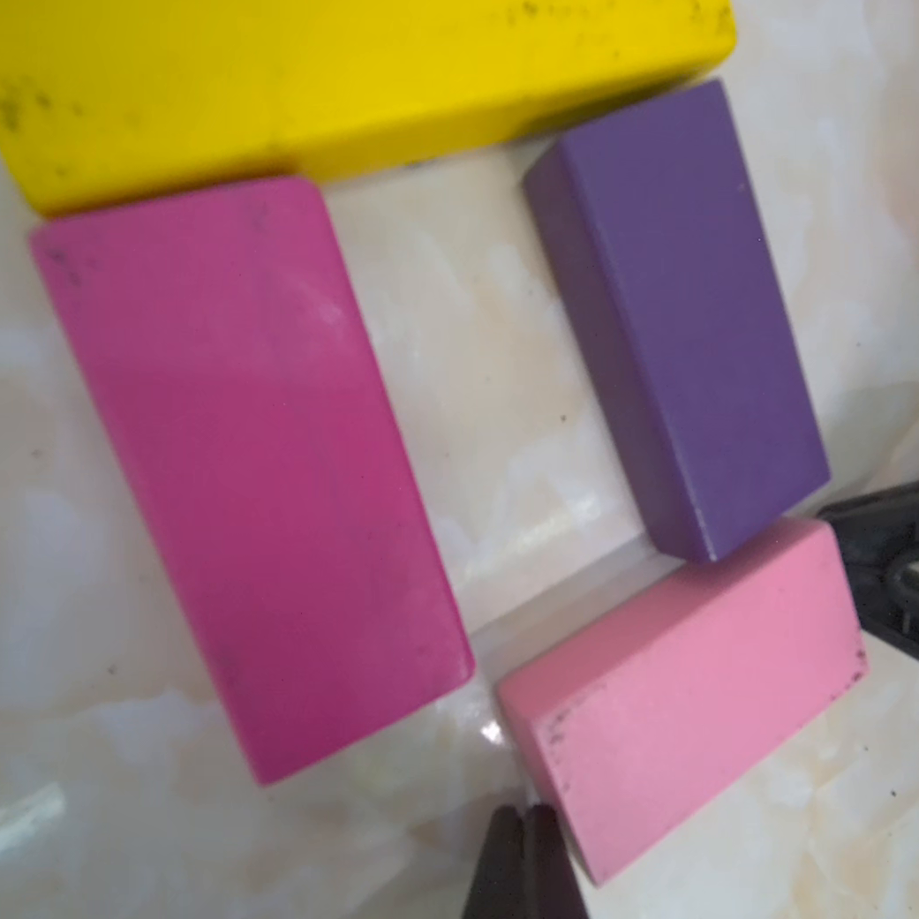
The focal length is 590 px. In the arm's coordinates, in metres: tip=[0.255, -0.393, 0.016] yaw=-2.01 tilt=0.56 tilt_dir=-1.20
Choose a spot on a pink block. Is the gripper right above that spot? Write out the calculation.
Pink block: pixel (678, 696)
Spot straight below the gripper: (520, 832)
Gap right in the picture ~ 0.018 m
Gap up in the picture ~ 0.024 m
Picture right, in the arm's axes = (cos(yaw), sin(yaw)) = (cos(-2.01), sin(-2.01)) = (-0.425, -0.905)
Picture up, in the arm's axes = (-sin(yaw), cos(yaw)) = (0.905, -0.425)
Move = gap right * picture right + gap up * picture up = 0.018 * (-0.425, -0.905) + 0.024 * (0.905, -0.425) = (0.014, -0.026) m
Target = tip + move = (0.255, -0.393) + (0.014, -0.026) = (0.269, -0.419) m
Distance to move = sqrt(0.014**2 + (-0.026)**2) = 0.030 m
Lined up (within 0.02 m)? 0.030 >= 0.02, so no
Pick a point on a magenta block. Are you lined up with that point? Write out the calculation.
Magenta block: pixel (246, 466)
Spot straight below the gripper: (520, 832)
Gap right in the picture ~ -0.039 m
Gap up in the picture ~ 0.057 m
Picture right, in the arm's axes = (cos(yaw), sin(yaw)) = (cos(-2.01), sin(-2.01)) = (-0.425, -0.905)
Picture up, in the arm's axes = (-sin(yaw), cos(yaw)) = (0.905, -0.425)
Move = gap right * picture right + gap up * picture up = -0.039 * (-0.425, -0.905) + 0.057 * (0.905, -0.425) = (0.068, 0.011) m
Target = tip + move = (0.255, -0.393) + (0.068, 0.011) = (0.323, -0.382) m
Distance to move = sqrt(0.068**2 + 0.011**2) = 0.069 m
Lined up (within 0.02 m)? 0.069 >= 0.02, so no
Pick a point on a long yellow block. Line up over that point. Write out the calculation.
Long yellow block: pixel (327, 71)
Spot straight below the gripper: (520, 832)
Gap right in the picture ~ -0.030 m
Gap up in the picture ~ 0.096 m
Picture right, in the arm's axes = (cos(yaw), sin(yaw)) = (cos(-2.01), sin(-2.01)) = (-0.425, -0.905)
Picture up, in the arm's axes = (-sin(yaw), cos(yaw)) = (0.905, -0.425)
Move = gap right * picture right + gap up * picture up = -0.030 * (-0.425, -0.905) + 0.096 * (0.905, -0.425) = (0.100, -0.014) m
Target = tip + move = (0.255, -0.393) + (0.100, -0.014) = (0.355, -0.407) m
Distance to move = sqrt(0.100**2 + (-0.014)**2) = 0.101 m
Lined up to begin with (within 0.02 m)? 0.101 >= 0.02, so no
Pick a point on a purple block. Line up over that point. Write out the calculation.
Purple block: pixel (678, 320)
Spot straight below the gripper: (520, 832)
Gap right in the picture ~ 0.018 m
Gap up in the picture ~ 0.076 m
Picture right, in the arm's axes = (cos(yaw), sin(yaw)) = (cos(-2.01), sin(-2.01)) = (-0.425, -0.905)
Picture up, in the arm's axes = (-sin(yaw), cos(yaw)) = (0.905, -0.425)
Move = gap right * picture right + gap up * picture up = 0.018 * (-0.425, -0.905) + 0.076 * (0.905, -0.425) = (0.061, -0.049) m
Target = tip + move = (0.255, -0.393) + (0.061, -0.049) = (0.316, -0.442) m
Distance to move = sqrt(0.061**2 + (-0.049)**2) = 0.078 m
Lined up to begin with (within 0.02 m)? 0.078 >= 0.02, so no
